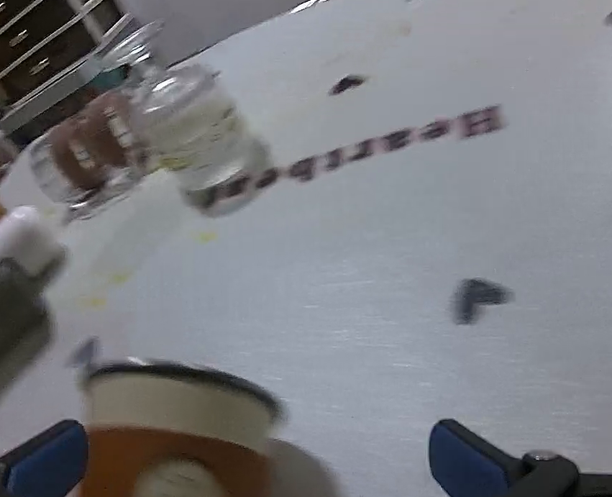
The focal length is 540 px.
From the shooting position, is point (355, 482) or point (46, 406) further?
point (46, 406)

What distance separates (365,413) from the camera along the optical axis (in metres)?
0.213

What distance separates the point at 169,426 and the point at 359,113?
0.280 m

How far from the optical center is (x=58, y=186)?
47.8 centimetres

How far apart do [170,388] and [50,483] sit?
0.064 meters

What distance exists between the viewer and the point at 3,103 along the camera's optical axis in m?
1.208

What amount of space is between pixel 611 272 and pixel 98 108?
1.416ft

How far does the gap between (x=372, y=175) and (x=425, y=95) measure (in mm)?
83

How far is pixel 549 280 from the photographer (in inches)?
8.47

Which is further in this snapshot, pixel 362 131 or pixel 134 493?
pixel 362 131

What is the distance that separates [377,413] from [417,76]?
26.2 cm

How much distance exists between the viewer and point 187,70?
37.9 centimetres

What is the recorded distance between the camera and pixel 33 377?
1.119 ft

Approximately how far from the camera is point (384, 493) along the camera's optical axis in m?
0.185

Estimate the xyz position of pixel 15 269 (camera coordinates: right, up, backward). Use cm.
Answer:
(-22.0, -1.3, -36.4)

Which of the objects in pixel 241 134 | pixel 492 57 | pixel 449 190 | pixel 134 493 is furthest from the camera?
pixel 241 134

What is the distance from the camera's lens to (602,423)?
16.3 cm

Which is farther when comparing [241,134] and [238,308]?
[241,134]

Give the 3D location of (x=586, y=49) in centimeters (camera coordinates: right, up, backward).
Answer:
(19.2, 13.8, -31.2)

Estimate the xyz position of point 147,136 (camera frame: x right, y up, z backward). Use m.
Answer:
(-0.117, 0.085, -0.383)

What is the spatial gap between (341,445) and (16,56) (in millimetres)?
1248

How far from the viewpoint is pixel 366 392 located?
0.220 m

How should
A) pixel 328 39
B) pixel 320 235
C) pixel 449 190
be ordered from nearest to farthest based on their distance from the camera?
pixel 449 190 → pixel 320 235 → pixel 328 39
